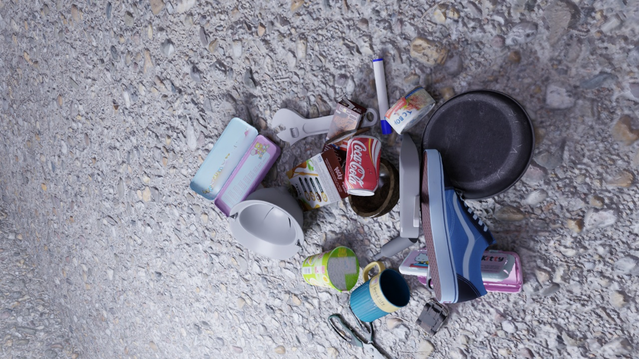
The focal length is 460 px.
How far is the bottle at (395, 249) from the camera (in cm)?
94.7
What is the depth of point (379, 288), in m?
0.94
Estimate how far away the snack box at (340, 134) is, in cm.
93.0
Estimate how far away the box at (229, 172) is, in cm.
110.1
